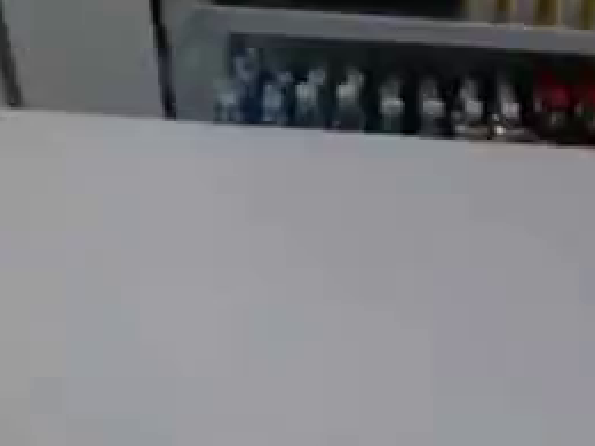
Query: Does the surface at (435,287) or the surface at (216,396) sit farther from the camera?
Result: The surface at (435,287).
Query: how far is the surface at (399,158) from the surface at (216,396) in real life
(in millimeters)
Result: Around 291 millimeters.
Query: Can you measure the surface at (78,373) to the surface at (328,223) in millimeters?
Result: Around 185 millimeters.
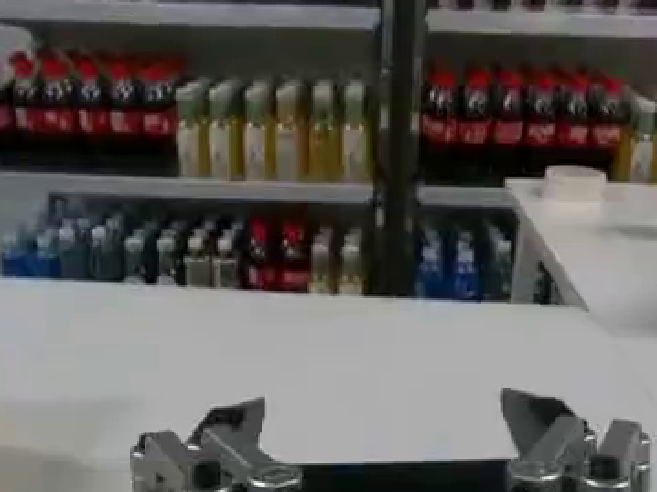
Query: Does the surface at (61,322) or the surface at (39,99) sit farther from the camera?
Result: The surface at (39,99).
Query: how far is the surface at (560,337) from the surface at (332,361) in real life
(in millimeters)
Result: Around 211 millimeters.
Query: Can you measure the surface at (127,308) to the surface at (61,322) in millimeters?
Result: Around 57 millimeters.
